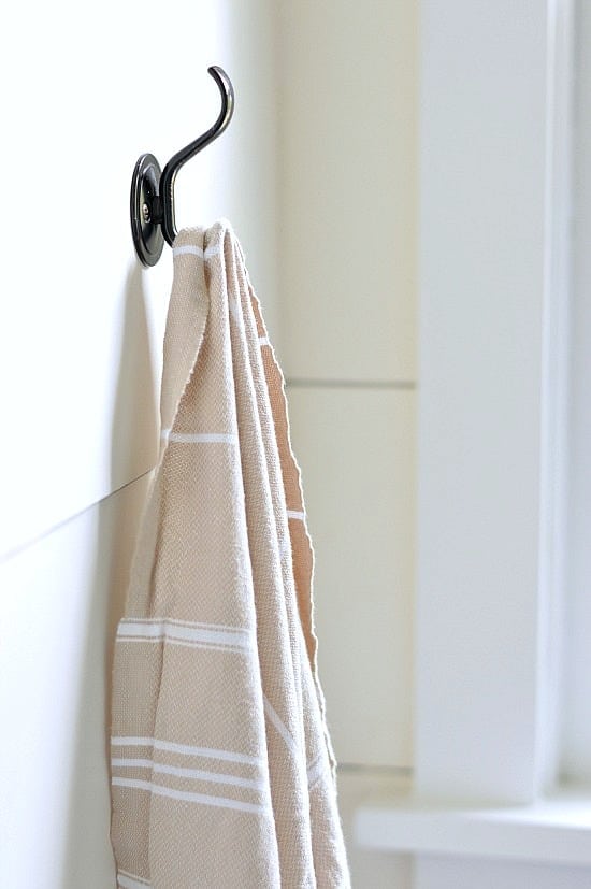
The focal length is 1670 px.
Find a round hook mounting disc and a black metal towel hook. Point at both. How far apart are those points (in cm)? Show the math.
Round hook mounting disc: pixel (145, 211), depth ≈ 82.9 cm
Black metal towel hook: pixel (161, 182), depth ≈ 82.9 cm
Gap across the image ≈ 1.6 cm
Depth gap = 82.9 − 82.9 = 0.0 cm
Total distance = √(gap across the image² + depth gap²) = √(1.6² + 0.0²) = 1.6 cm
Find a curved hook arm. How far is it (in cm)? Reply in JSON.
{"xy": [193, 151], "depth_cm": 82.4}
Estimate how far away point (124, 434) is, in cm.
81.7
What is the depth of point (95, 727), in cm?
79.9
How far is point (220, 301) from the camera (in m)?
0.815
